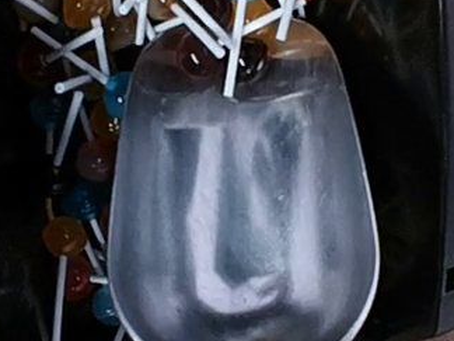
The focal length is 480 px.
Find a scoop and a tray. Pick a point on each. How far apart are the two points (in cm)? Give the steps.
Scoop: at (238, 232), depth ≈ 11.3 cm
Tray: at (453, 105), depth ≈ 10.8 cm
Difference in the image plane ≈ 6.1 cm
Depth difference = 11.3 - 10.8 = 0.5 cm
Straight-line distance = sqrt(difference in the image plane^2 + depth difference^2) = sqrt(6.1^2 + 0.5^2) = 6.1 cm
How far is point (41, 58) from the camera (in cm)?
13.5
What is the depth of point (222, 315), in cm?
10.1
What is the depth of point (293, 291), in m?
0.103
